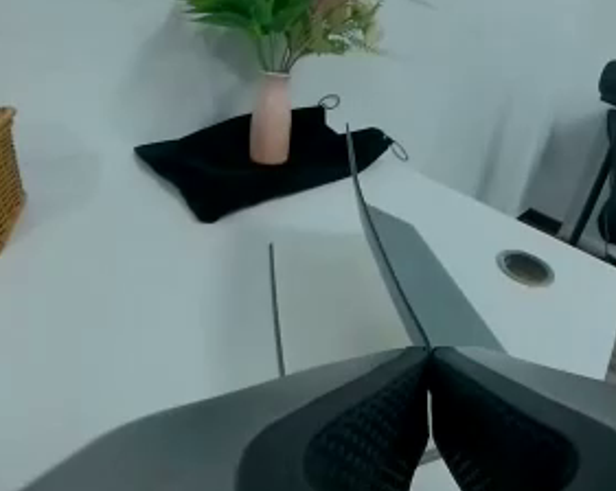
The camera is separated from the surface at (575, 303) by 0.256 m.
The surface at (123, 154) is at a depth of 0.470 m.
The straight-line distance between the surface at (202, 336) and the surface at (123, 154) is 0.353 m.
